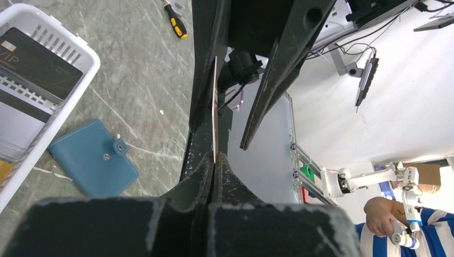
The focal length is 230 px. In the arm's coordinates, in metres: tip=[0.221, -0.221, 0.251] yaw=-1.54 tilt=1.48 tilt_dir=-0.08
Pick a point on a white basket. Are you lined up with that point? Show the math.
White basket: at (24, 17)
Where the gripper would land if lowered straight down: (216, 157)
Error right in the image ~ -0.133 m
Error up in the image ~ 0.196 m
Image right, in the arm's axes = (cos(yaw), sin(yaw)) = (cos(-1.54), sin(-1.54)) = (0.031, -1.000)
Image up, in the arm's axes = (-sin(yaw), cos(yaw)) = (1.000, 0.031)
Move = error right * image right + error up * image up = -0.133 * (0.031, -1.000) + 0.196 * (1.000, 0.031) = (0.192, 0.139) m
Target = tip + move = (0.221, -0.221) + (0.192, 0.139) = (0.413, -0.082) m
Length of the move = sqrt(0.192**2 + 0.139**2) = 0.237 m
Lined up (within 0.02 m)? 0.237 >= 0.02, so no
